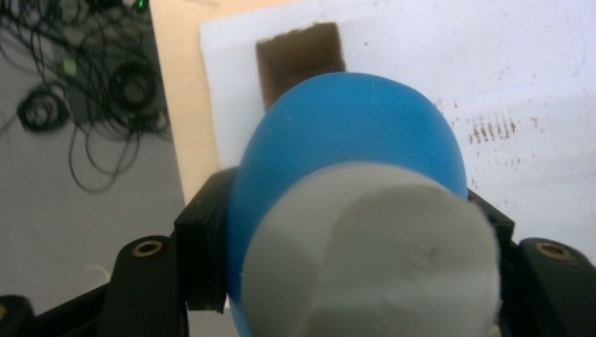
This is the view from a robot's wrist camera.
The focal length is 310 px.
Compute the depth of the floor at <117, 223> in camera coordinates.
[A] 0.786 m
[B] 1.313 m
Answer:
B
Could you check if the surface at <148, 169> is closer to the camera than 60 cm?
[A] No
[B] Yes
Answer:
A
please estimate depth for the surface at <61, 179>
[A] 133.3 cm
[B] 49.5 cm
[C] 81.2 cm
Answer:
A
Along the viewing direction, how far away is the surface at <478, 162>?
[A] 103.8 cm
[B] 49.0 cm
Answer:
B
